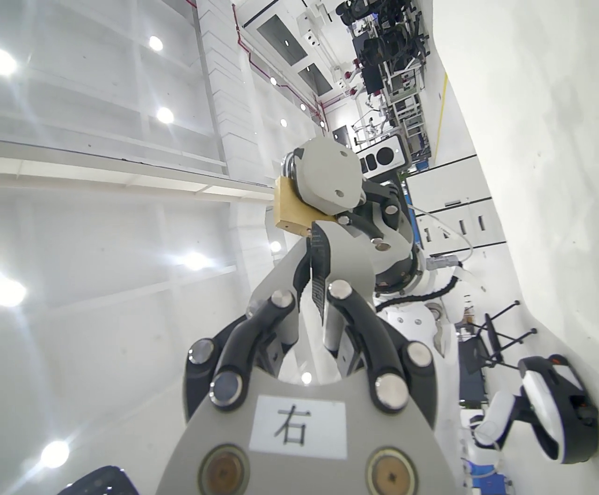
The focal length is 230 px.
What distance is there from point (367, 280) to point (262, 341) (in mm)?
59

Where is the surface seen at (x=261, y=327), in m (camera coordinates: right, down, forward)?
(-0.016, 0.038, 0.087)

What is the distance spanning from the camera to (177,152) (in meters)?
3.170

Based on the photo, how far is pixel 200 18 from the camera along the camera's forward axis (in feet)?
13.639

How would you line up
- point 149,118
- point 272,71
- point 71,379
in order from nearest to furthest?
point 71,379
point 149,118
point 272,71

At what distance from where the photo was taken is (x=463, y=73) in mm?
415

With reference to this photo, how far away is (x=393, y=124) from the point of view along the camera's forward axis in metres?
5.735

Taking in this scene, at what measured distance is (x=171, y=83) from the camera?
3610 mm

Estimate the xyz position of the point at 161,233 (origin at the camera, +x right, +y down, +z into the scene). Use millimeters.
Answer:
(-1774, 14, 2754)

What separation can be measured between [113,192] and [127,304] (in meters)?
1.226

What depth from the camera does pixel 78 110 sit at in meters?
2.261

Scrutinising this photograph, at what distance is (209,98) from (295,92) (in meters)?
3.546

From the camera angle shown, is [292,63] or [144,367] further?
[292,63]

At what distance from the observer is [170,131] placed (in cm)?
330.6

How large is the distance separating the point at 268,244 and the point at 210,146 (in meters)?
2.031

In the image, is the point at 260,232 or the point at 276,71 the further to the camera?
the point at 276,71

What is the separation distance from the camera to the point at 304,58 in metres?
6.266

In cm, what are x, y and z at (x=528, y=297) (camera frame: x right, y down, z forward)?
(43.6, 12.9, 40.3)

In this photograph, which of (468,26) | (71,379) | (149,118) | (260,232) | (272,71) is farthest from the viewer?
(272,71)

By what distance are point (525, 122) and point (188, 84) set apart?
5.056m

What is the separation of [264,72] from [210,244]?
5047 mm

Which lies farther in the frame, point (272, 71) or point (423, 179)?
point (272, 71)

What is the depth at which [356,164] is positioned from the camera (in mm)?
199
